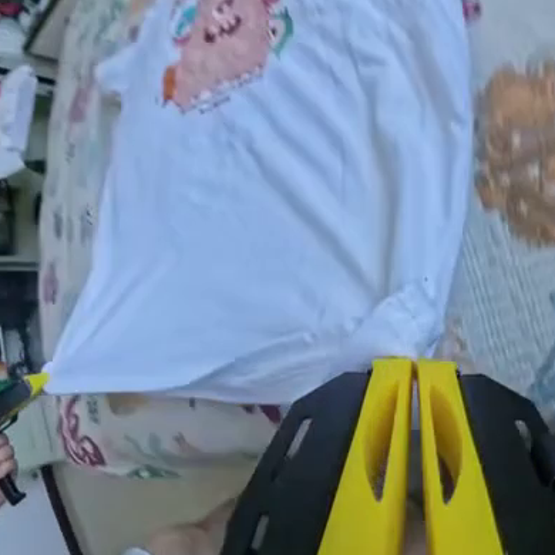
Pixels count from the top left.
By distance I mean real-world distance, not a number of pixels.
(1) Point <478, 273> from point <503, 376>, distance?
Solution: 83 millimetres
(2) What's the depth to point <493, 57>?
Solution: 284 millimetres
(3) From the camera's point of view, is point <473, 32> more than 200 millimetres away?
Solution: Yes
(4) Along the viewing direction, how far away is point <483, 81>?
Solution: 289 millimetres
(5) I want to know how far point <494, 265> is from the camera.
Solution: 271 millimetres
